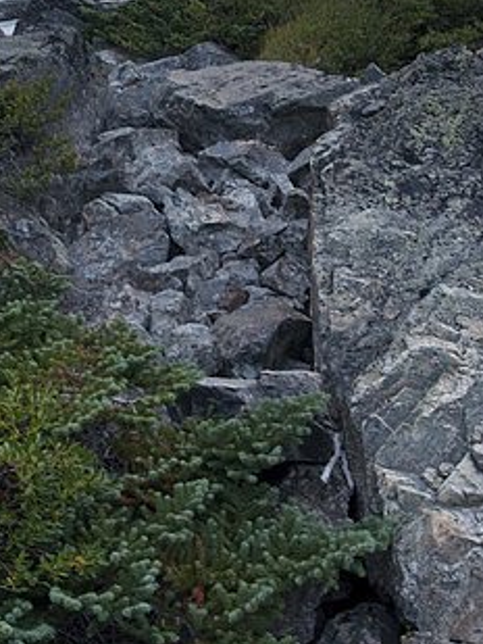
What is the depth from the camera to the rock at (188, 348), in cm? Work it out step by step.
Opposite edges: (165, 348), (215, 348)
Physical size parallel to the image plane ≈ 26.2 cm
Size in pixels = 215 - 165 = 50 px
Focal length ≈ 1100 px
Depth = focal length * physical size / size in pixels = 1100 * 26.2 / 50 = 576.4 cm
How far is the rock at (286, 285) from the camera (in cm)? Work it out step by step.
Opposite edges: (261, 273), (309, 304)
Physical size parallel to the image plane ≈ 33.2 cm
Size in pixels = sqrt((309 - 261)^2 + (304 - 273)^2) = 57 px
Depth = focal length * physical size / size in pixels = 1100 * 33.2 / 57 = 640.7 cm
